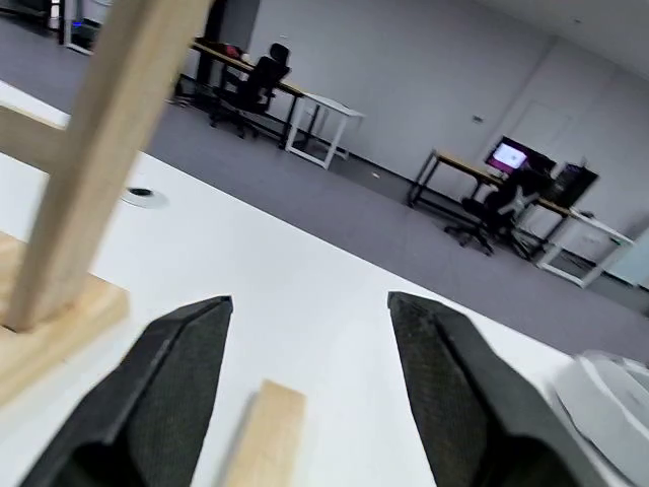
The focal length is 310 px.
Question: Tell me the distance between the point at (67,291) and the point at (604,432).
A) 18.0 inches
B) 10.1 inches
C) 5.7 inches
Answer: A

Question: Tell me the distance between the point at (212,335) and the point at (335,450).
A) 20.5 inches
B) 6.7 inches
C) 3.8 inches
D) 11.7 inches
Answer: B

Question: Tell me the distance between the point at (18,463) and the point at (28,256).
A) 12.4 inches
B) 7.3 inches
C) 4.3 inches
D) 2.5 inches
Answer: C

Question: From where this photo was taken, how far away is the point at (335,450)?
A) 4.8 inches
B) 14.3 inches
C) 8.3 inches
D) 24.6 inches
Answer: C

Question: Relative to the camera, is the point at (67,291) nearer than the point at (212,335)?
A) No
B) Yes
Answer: A

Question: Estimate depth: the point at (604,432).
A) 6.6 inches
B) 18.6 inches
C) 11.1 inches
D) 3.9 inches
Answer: C

